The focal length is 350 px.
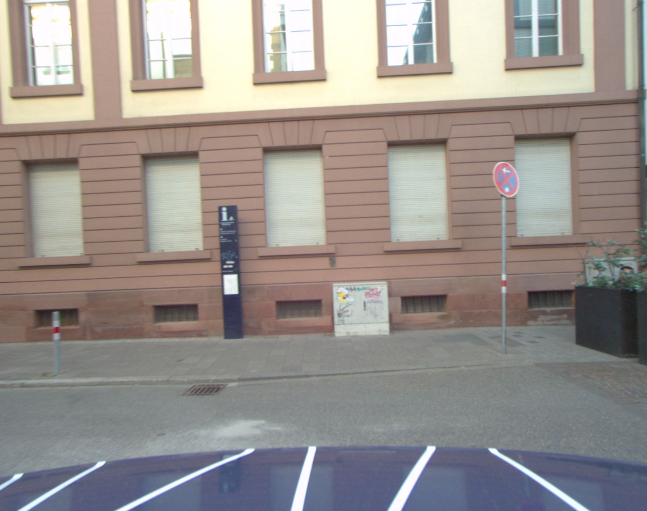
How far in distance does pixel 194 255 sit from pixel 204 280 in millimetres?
662

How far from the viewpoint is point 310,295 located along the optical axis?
24.6ft

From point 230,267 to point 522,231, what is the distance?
249 inches

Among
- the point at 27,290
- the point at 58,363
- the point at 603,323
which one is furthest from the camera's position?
the point at 27,290

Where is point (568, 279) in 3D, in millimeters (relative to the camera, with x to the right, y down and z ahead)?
(5175, 521, 7597)

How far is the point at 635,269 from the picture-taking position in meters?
4.90

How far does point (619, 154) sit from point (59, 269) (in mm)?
12173

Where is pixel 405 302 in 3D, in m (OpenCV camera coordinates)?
(1.74, 1.00, 7.53)

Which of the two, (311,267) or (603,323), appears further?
(311,267)

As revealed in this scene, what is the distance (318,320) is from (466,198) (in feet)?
13.4

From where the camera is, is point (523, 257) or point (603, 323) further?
point (523, 257)

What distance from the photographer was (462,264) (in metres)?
7.63

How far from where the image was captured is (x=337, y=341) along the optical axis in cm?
718

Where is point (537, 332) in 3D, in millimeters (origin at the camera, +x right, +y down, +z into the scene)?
(4492, 1628, 7482)

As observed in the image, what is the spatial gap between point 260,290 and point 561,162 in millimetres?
7084

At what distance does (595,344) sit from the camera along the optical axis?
5.60m

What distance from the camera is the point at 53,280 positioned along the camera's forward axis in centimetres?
755

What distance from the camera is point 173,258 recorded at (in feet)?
24.6

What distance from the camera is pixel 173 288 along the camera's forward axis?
7588 millimetres

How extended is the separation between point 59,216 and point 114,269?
1.85m

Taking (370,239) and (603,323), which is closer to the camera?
(603,323)

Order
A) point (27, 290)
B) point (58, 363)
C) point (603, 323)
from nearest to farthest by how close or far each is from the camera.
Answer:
point (603, 323)
point (58, 363)
point (27, 290)

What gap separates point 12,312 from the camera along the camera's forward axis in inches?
295
